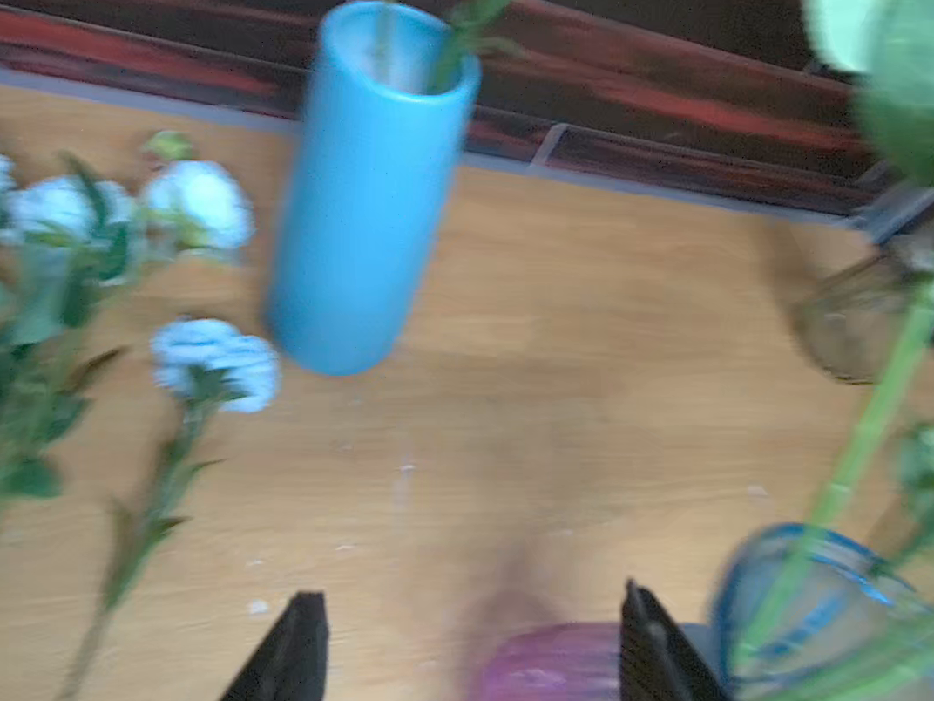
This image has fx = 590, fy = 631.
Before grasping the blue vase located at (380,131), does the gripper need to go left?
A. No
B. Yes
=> B.
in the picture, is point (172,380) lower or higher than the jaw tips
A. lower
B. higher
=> B.
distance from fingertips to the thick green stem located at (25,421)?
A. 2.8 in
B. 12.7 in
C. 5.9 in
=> B.
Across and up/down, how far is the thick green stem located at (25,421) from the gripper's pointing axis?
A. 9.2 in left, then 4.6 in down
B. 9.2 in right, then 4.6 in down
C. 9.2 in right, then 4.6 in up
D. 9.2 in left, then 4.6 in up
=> A.
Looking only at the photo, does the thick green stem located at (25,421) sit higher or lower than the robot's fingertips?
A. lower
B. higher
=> B.
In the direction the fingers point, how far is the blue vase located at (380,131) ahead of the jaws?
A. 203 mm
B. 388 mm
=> A.
